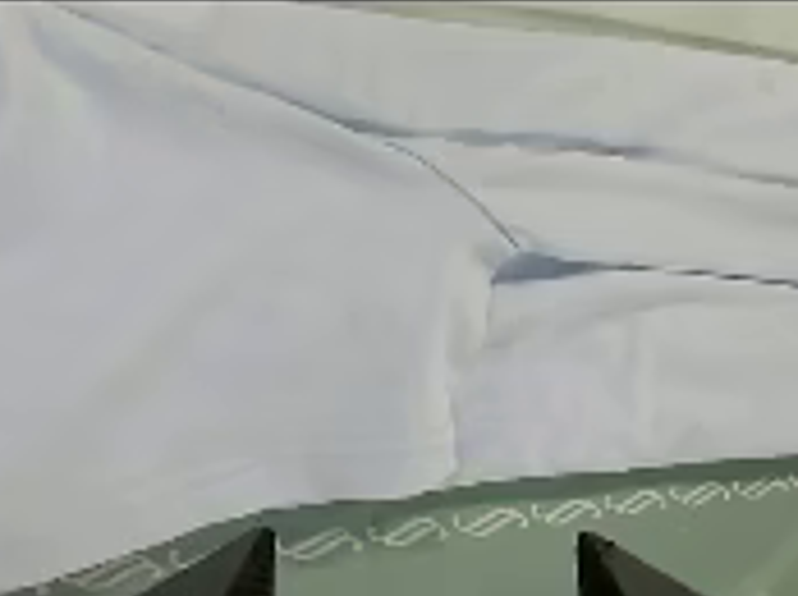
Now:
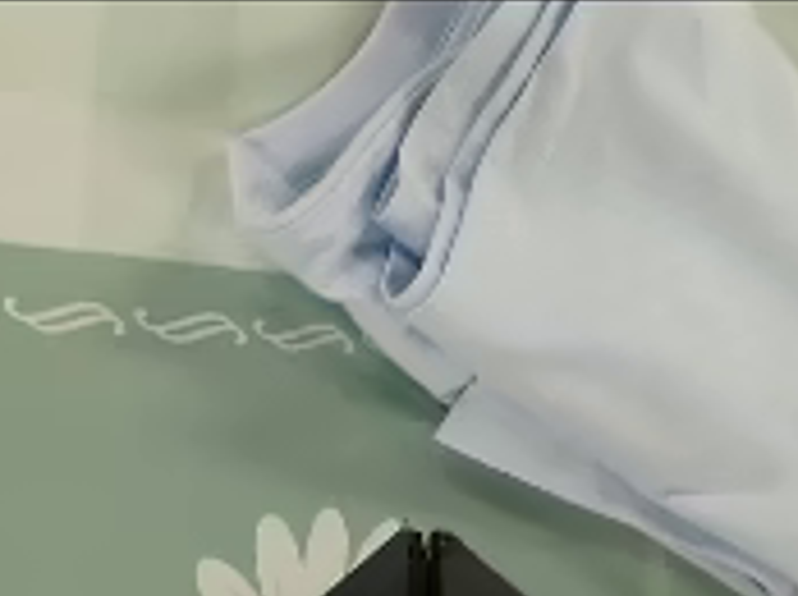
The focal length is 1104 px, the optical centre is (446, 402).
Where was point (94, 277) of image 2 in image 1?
out of view
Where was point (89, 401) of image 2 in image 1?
out of view
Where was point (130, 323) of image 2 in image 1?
out of view
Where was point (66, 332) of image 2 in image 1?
out of view
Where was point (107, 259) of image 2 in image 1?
out of view
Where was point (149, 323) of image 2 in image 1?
out of view
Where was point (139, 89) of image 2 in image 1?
out of view
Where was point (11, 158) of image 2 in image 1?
out of view
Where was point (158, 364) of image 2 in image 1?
out of view
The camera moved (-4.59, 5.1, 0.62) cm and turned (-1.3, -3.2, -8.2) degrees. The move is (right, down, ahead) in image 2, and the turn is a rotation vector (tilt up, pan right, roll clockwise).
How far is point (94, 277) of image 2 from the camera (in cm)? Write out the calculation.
Match in image 1: out of view, so can't triangulate
Depth ~ 30.9 cm
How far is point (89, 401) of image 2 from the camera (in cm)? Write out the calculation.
Match in image 1: out of view, so can't triangulate
Depth ~ 31.0 cm
